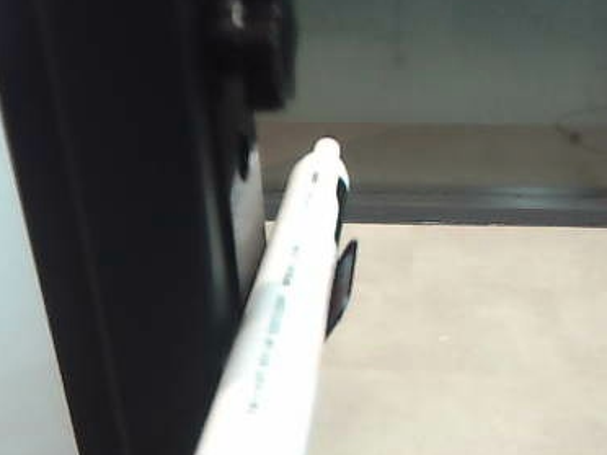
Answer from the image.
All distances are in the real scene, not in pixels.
Based on this photo, what's the distance between the spot at (167, 92) and the spot at (516, 387)? Reply in plain English. Approximately 4.4 ft.
With the spot at (516, 387) as zero, what's the depth of the spot at (425, 163)? Reply in plain English. Approximately 1.6 ft.
Nearer to camera: the spot at (41, 105), or the spot at (408, 105)? Reply in plain English. Going with the spot at (41, 105).
Which is at less depth: the spot at (472, 273) or the spot at (480, 447)? Reply in plain English. The spot at (480, 447) is the nearer one.
Give the depth of the spot at (167, 92) relative to the camera. Reply in plain English. I'd estimate 0.3 ft.
